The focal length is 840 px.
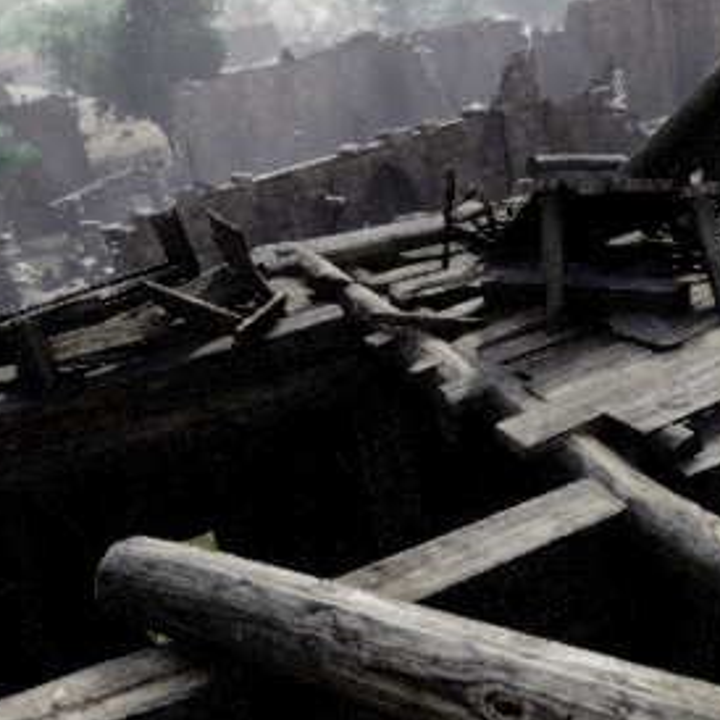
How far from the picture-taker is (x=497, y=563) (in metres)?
4.17

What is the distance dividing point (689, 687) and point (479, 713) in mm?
745

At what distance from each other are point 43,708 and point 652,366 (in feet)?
13.3

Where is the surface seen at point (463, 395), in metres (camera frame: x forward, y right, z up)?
(5.94, 0.76, -0.26)

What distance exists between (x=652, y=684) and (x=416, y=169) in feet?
70.9

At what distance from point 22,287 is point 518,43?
29.5 m

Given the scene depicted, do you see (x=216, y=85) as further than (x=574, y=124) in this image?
Yes

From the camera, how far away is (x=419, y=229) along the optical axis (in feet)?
33.7

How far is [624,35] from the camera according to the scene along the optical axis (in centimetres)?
4005

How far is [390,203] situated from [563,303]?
58.0 ft

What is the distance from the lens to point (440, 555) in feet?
14.2

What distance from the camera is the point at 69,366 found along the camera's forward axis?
8029 mm

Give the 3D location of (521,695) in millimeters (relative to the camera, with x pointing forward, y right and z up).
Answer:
(2893, 576, -1186)

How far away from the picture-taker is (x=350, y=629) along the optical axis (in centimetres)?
340

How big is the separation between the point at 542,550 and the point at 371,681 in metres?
1.36

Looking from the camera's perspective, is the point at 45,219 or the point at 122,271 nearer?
the point at 122,271

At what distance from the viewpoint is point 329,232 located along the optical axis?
67.6 feet

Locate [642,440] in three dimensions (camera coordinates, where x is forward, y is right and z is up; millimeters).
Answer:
(4889, 1695, -483)

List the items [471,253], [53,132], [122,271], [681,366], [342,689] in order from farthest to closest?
[53,132] → [122,271] → [471,253] → [681,366] → [342,689]

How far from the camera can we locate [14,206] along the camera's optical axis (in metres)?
44.2

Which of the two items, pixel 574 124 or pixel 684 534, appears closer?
pixel 684 534

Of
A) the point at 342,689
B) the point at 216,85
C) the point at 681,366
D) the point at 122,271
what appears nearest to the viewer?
the point at 342,689

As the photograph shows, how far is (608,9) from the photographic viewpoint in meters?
40.5
